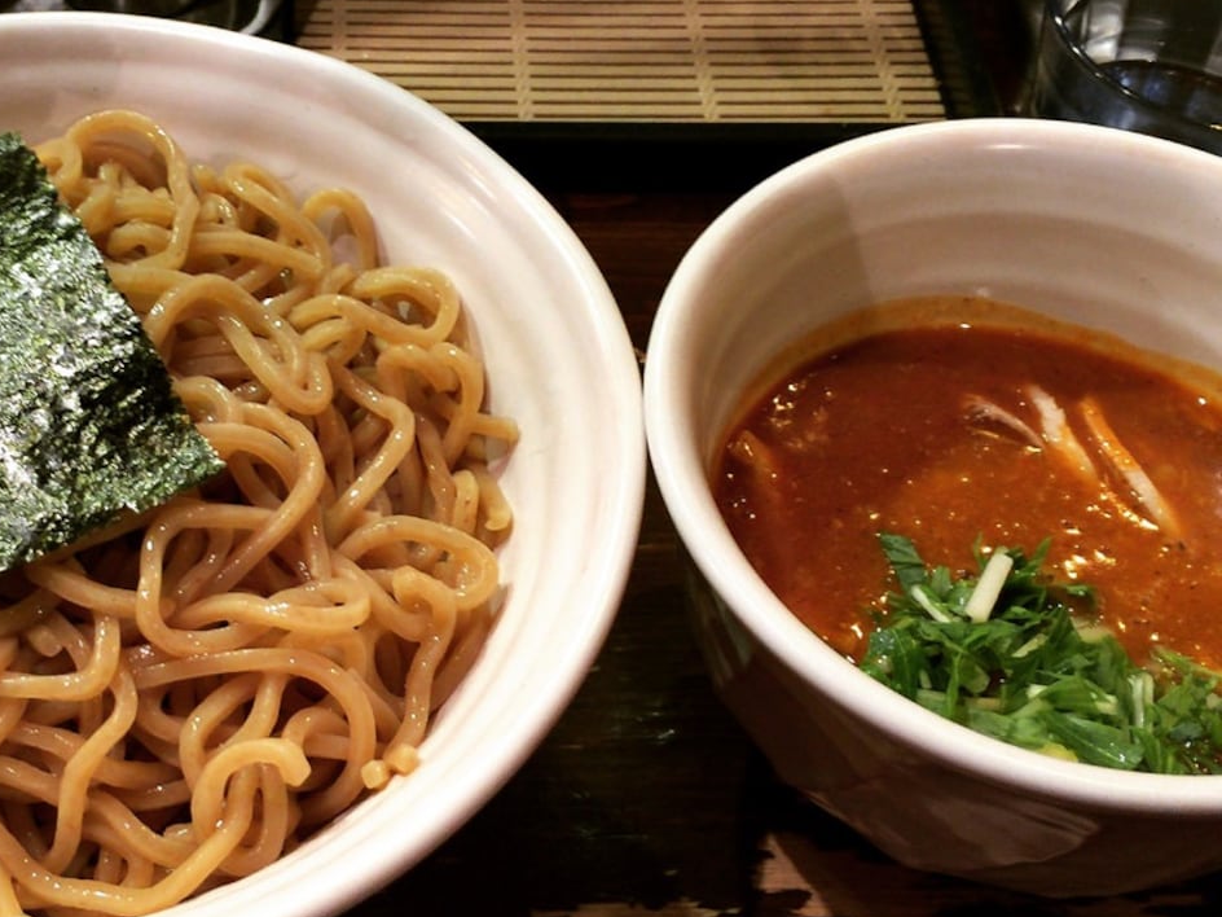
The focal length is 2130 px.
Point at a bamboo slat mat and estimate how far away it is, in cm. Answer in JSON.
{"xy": [631, 14], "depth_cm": 63.9}
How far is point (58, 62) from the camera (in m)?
0.491
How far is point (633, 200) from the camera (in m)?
0.594
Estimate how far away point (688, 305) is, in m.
0.423
